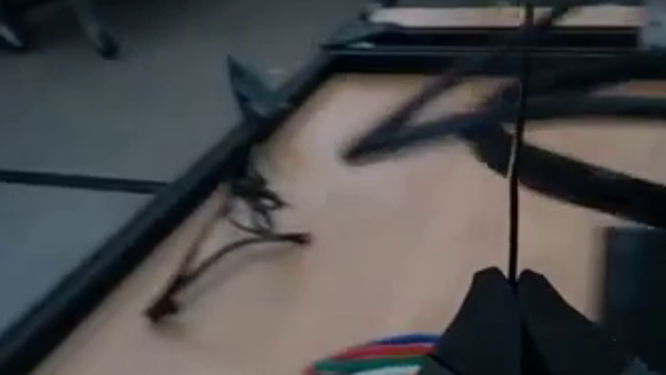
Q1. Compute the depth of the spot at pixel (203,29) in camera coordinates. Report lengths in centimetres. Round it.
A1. roughly 338 centimetres

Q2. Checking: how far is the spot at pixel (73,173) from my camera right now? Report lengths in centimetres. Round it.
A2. roughly 231 centimetres

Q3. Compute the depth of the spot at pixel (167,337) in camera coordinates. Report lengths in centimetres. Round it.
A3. roughly 37 centimetres

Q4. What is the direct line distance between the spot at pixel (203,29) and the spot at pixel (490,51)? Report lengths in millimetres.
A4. roughly 2983 millimetres

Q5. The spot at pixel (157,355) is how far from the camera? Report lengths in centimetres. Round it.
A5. roughly 36 centimetres

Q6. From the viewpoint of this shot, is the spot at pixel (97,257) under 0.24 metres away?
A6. no

